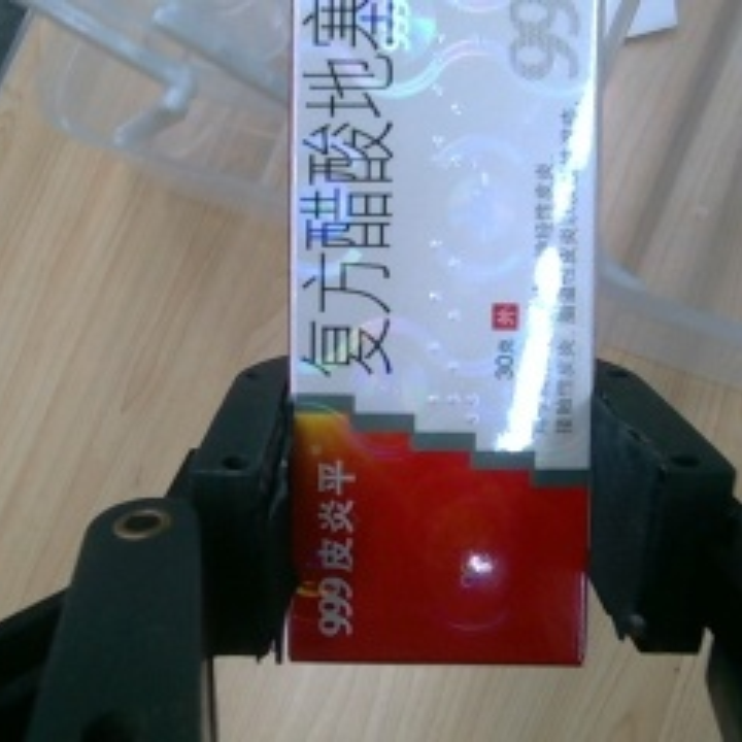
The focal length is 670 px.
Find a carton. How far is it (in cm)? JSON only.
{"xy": [434, 329], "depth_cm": 8.7}
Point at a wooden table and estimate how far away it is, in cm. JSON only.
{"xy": [20, 384], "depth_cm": 38.6}
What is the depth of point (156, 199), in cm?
38.1
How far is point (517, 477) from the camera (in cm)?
8.6
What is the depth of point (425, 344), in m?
0.087
